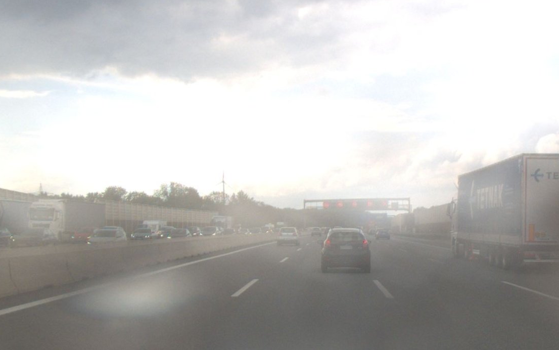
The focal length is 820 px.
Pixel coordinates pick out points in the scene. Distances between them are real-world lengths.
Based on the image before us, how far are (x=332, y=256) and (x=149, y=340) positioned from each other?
15145mm

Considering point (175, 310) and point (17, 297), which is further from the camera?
point (17, 297)

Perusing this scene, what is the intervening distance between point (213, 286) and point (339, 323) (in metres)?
8.84

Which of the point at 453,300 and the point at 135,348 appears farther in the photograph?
the point at 453,300

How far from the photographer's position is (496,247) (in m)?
32.2

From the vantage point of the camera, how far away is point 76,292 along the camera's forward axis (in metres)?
19.1

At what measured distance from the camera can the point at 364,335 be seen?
11425 mm

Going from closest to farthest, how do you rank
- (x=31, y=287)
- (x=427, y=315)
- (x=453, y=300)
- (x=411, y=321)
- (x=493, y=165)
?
(x=411, y=321) → (x=427, y=315) → (x=453, y=300) → (x=31, y=287) → (x=493, y=165)

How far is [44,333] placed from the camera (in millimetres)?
11922

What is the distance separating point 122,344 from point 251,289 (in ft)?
31.0

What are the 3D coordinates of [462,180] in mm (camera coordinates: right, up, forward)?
(9023, -267, 39781)

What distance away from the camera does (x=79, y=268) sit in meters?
23.2

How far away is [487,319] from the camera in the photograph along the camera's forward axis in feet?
43.9

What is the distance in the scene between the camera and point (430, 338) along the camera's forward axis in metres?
11.1

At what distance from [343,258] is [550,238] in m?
7.02

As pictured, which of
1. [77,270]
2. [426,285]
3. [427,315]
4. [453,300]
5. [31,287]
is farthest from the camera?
[77,270]

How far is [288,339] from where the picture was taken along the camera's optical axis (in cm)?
1107

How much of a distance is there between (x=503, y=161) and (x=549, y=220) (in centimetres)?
477

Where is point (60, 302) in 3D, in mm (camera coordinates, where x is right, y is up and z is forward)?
(-4428, -2476, 16849)

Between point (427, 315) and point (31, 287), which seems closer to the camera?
point (427, 315)

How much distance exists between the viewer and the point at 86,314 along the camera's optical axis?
47.4ft

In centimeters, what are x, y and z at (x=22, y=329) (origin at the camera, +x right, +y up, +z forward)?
(-376, -217, 1223)

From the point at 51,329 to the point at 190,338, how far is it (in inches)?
101
